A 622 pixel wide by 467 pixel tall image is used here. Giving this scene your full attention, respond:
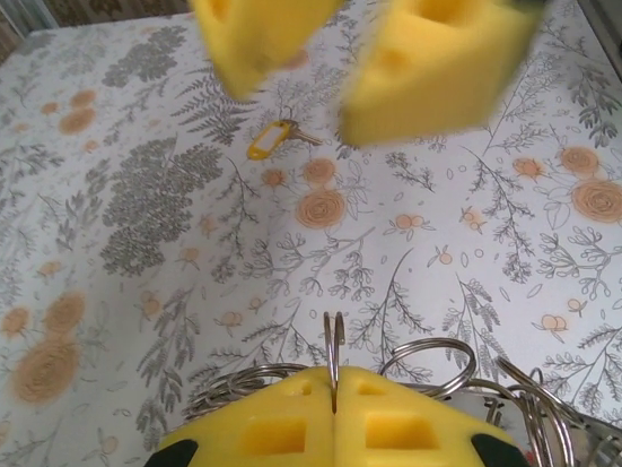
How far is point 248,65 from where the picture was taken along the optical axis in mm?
102

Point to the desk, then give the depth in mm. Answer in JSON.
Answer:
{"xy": [97, 295], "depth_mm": 331}

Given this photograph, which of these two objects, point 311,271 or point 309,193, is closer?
point 311,271

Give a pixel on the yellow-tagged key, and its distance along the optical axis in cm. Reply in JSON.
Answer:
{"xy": [273, 139], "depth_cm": 40.2}

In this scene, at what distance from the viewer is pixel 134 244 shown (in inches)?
13.96

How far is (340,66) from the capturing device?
17.87 inches

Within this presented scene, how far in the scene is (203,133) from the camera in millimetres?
424

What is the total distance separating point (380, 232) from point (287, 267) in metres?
0.072

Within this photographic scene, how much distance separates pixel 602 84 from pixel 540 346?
0.853 ft

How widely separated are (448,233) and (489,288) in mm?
50

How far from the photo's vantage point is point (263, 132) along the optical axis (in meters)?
0.410

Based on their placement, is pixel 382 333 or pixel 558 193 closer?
pixel 382 333

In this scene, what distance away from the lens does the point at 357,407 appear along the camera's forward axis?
7.2 centimetres

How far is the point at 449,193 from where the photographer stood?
32.9cm

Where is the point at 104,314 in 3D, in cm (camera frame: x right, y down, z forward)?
(-14.8, 5.8, 31.9)

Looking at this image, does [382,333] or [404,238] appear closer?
[382,333]

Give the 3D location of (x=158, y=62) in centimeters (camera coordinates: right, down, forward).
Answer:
(-18.0, -20.2, 52.1)

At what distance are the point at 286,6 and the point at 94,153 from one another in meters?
0.392

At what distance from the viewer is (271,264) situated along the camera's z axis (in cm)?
32.0
